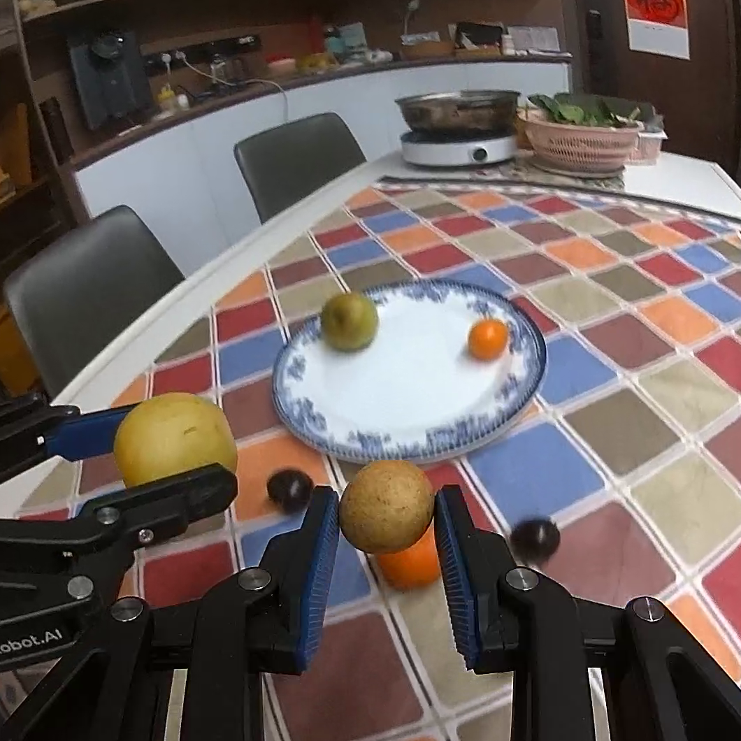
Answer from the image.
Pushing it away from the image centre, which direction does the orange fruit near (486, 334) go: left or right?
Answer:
right
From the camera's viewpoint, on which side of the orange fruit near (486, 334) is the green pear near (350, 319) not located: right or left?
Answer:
right
